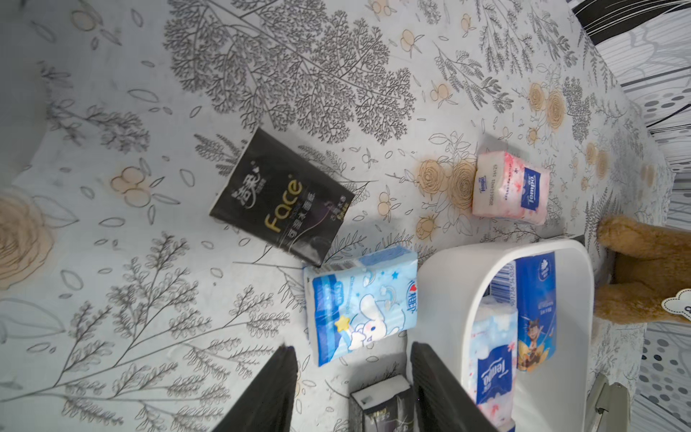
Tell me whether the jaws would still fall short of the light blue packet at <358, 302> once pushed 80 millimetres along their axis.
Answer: No
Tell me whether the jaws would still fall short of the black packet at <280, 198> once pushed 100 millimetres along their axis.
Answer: No
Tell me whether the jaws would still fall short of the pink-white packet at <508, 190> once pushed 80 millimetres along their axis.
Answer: Yes
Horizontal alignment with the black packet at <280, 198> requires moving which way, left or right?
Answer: Left
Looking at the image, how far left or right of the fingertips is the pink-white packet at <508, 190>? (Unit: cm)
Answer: 13.2 centimetres right
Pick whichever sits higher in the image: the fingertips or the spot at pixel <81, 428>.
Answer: The fingertips
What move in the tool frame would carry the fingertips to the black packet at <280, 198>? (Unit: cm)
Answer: 3.5 centimetres left, then 4.1 centimetres up, then 5.1 centimetres forward
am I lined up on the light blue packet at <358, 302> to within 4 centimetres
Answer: Yes
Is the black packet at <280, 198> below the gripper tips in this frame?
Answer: No
